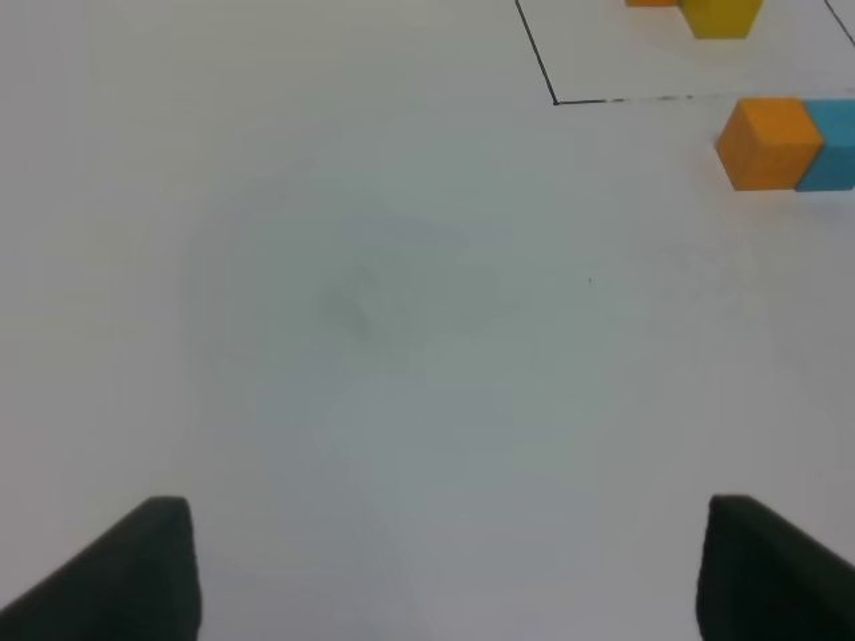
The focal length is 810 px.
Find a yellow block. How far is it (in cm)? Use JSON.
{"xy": [728, 20], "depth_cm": 57.9}
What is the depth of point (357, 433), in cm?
37.2
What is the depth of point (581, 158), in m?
0.501
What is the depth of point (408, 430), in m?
0.376
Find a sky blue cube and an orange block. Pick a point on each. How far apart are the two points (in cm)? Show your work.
Sky blue cube: at (832, 170), depth ≈ 48.5 cm
Orange block: at (770, 143), depth ≈ 46.6 cm
Gap across the image ≈ 4.7 cm
Depth gap = 48.5 − 46.6 = 1.9 cm
Total distance = √(gap across the image² + depth gap²) = √(4.7² + 1.9²) = 5.1 cm
